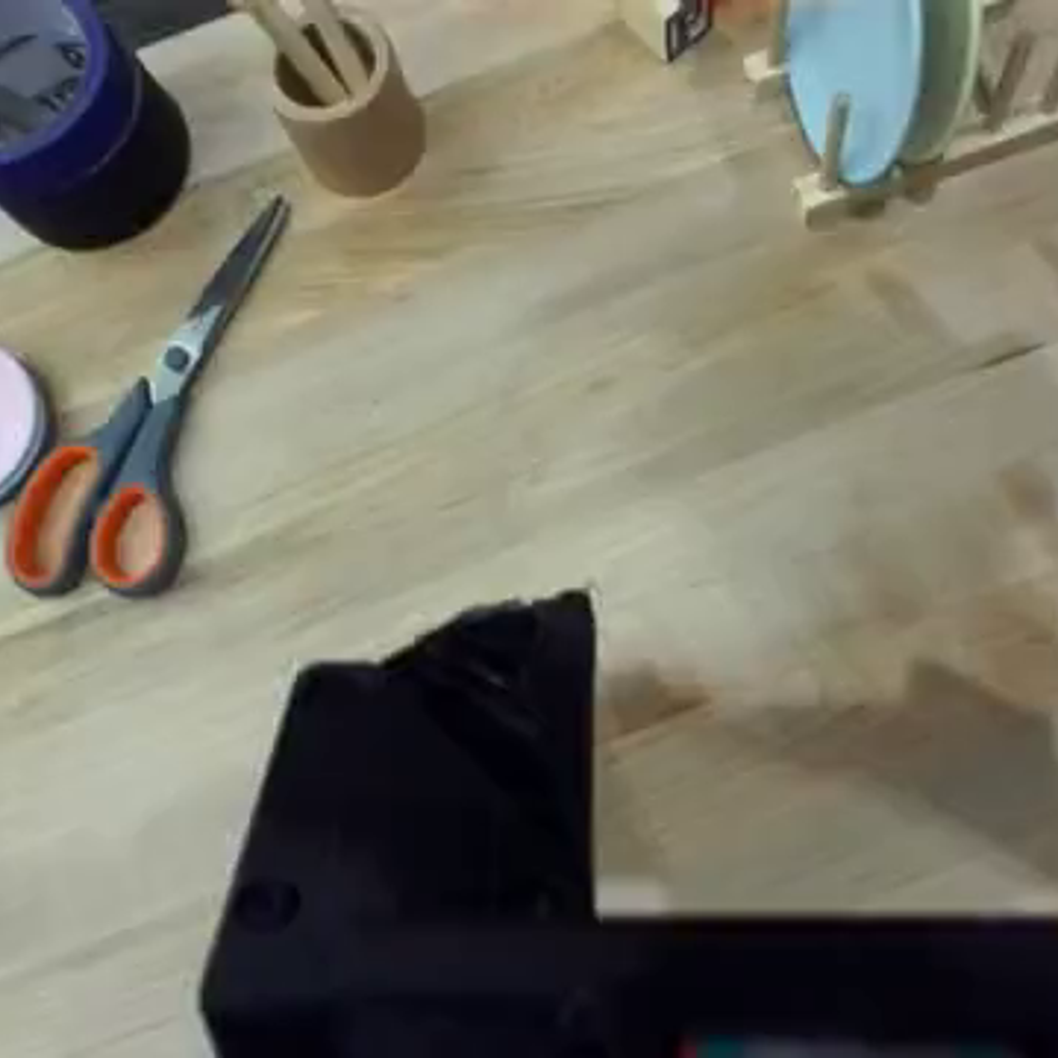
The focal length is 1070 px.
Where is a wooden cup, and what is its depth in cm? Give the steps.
Pixel: (357, 136)
Endpoints: (291, 137), (404, 81)
Size in the image = √((404 − 291)² + (137 − 81)²) = 126 px
True size ≈ 5.5 cm
Distance = focal length × true size ÷ size in the image = 1070 × 5.5 ÷ 126 = 46.7 cm
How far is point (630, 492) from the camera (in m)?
0.459
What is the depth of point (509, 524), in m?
0.461
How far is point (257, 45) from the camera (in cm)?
53.6
